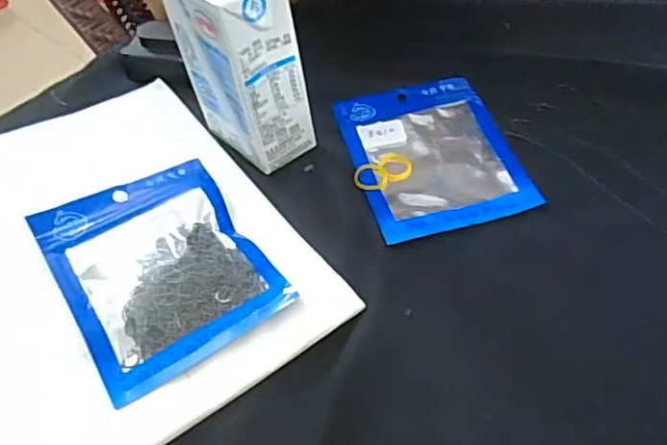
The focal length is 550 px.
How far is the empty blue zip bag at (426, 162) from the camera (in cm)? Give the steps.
Edges: (354, 182), (508, 144)
True size ≈ 10.2 cm
Apparent size = √((508 − 354)² + (182 − 144)²) = 159 px
Distance from the camera = focal length × true size ÷ apparent size = 550 × 10.2 ÷ 159 = 35.3 cm
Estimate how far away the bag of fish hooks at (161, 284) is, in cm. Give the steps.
Edges: (102, 382), (295, 290)
True size ≈ 11.3 cm
Apparent size = √((295 − 102)² + (382 − 290)²) = 214 px
Distance from the camera = focal length × true size ÷ apparent size = 550 × 11.3 ÷ 214 = 29.0 cm
